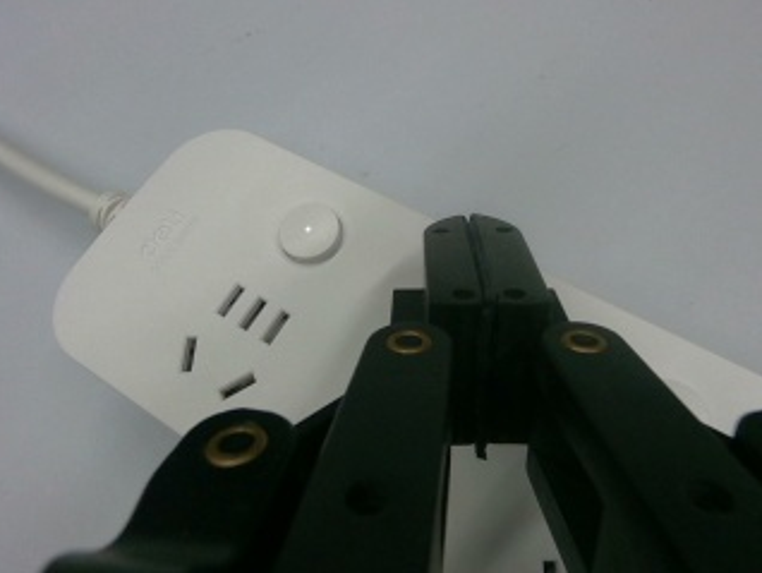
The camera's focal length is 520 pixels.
From the lens, the round button at (312,233) is about 11.9 centimeters away.
The width of the round button at (312,233) is 1.5 centimeters.
